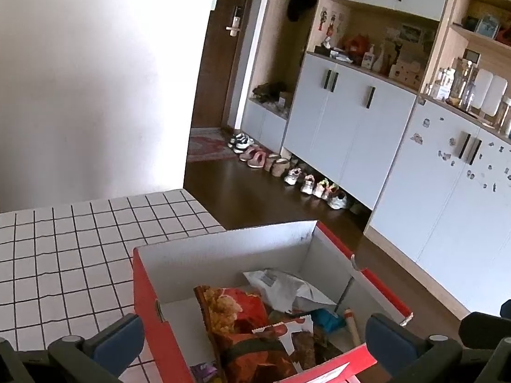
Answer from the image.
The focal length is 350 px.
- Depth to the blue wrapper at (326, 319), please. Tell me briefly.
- 448 mm from the camera.
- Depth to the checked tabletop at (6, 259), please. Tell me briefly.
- 444 mm from the camera.
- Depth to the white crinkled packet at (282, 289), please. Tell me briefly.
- 475 mm from the camera.
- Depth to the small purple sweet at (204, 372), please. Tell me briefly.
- 383 mm from the camera.
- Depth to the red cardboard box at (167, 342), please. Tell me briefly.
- 313 mm from the camera.
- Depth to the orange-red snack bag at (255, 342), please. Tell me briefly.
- 317 mm from the camera.
